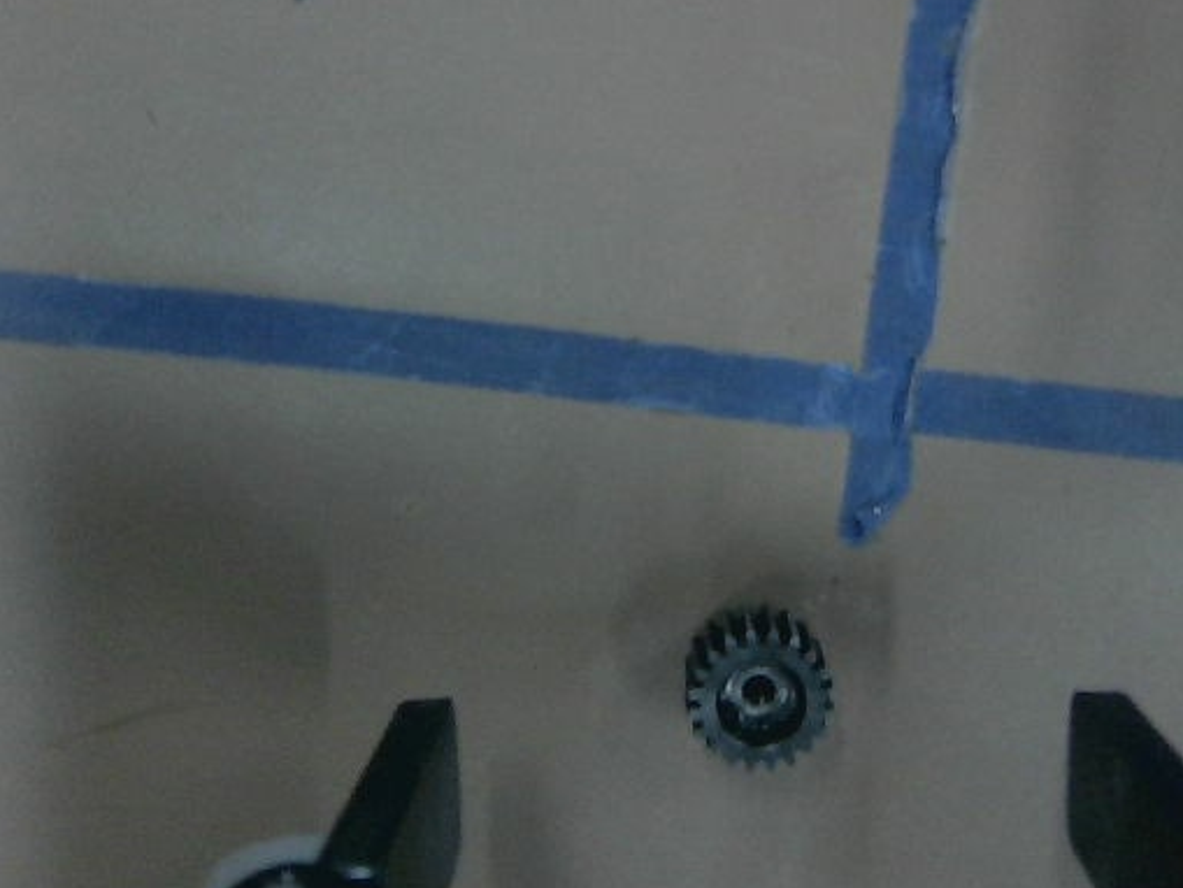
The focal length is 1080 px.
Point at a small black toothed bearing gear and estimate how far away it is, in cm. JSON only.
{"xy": [756, 670], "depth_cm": 15.9}
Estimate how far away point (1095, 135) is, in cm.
15.9
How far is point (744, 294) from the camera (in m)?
0.161
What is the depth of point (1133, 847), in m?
0.126
